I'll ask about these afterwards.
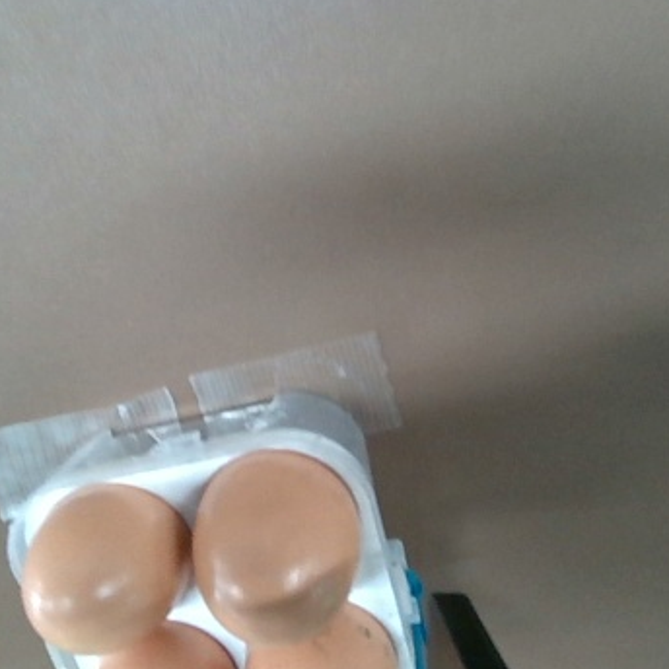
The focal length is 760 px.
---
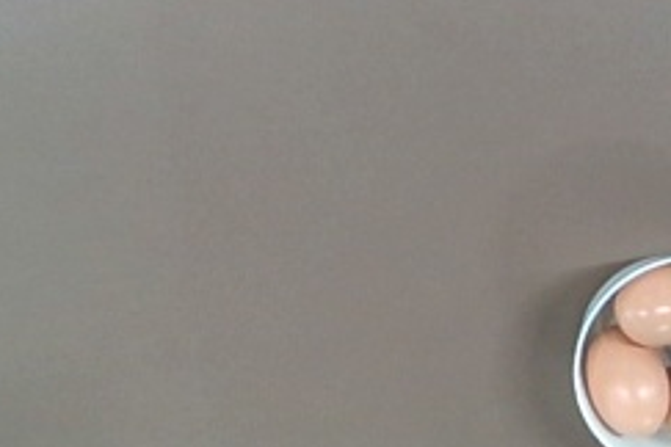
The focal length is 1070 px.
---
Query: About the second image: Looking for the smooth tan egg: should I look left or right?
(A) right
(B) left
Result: A
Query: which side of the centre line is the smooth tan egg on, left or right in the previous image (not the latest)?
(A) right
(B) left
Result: B
